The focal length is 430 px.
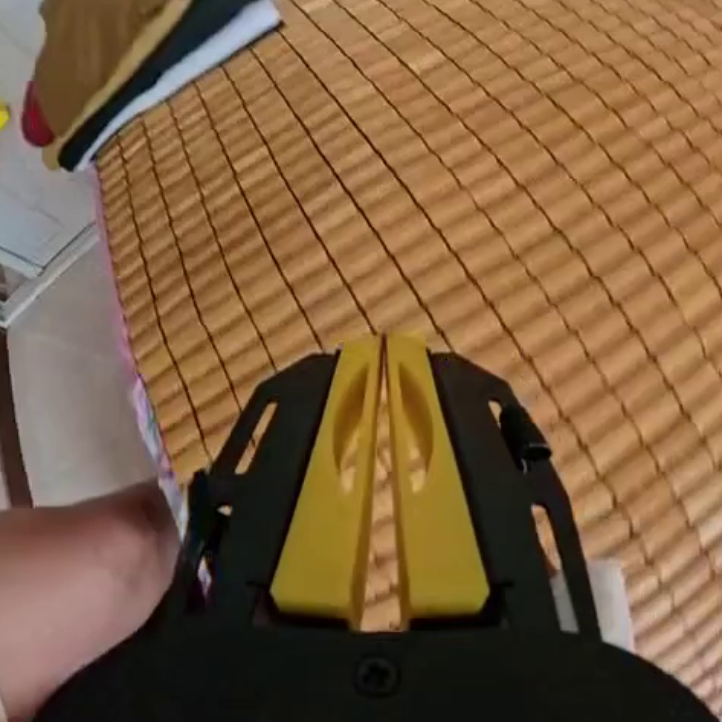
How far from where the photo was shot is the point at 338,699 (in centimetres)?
4.4

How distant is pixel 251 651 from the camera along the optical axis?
49 millimetres

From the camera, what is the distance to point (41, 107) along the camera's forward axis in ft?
1.351

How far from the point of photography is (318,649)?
0.161 ft
